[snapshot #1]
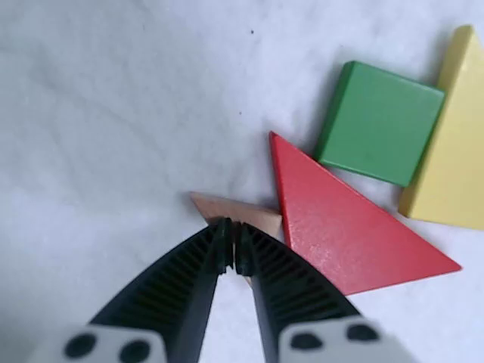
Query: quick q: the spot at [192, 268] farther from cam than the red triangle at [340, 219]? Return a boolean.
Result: False
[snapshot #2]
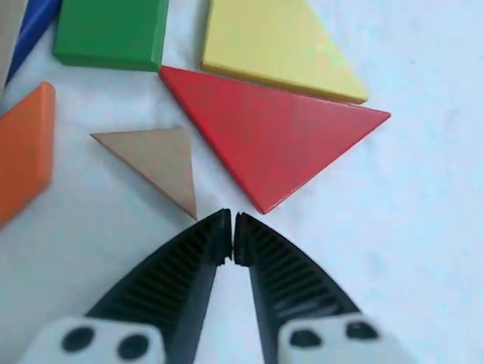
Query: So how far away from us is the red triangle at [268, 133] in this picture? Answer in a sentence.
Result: The range from the camera to the red triangle at [268, 133] is 139 mm.
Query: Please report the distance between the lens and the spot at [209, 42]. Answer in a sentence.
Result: From where the picture was taken, the spot at [209, 42] is about 134 mm away.
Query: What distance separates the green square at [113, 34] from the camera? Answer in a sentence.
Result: The range from the camera to the green square at [113, 34] is 126 mm.
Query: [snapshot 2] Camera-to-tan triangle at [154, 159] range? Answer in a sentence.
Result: The picture puts the tan triangle at [154, 159] at a depth of 131 mm.
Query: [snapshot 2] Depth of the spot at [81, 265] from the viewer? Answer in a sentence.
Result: Looking through the camera, the spot at [81, 265] is about 129 mm away.
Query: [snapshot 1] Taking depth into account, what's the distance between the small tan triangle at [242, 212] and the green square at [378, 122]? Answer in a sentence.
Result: The direct distance between the small tan triangle at [242, 212] and the green square at [378, 122] works out to 55 mm.
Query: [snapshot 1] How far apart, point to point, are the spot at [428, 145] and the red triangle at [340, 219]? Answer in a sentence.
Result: Taking depth into account, the spot at [428, 145] and the red triangle at [340, 219] are 39 mm apart.
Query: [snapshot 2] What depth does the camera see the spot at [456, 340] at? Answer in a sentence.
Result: The spot at [456, 340] sits 152 mm from the camera.
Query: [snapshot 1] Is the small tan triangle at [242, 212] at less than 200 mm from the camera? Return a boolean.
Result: True
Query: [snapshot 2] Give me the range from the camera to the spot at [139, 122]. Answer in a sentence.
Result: In camera coordinates, the spot at [139, 122] has a depth of 136 mm.
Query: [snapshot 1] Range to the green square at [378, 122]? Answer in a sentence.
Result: The green square at [378, 122] has a depth from the camera of 114 mm.
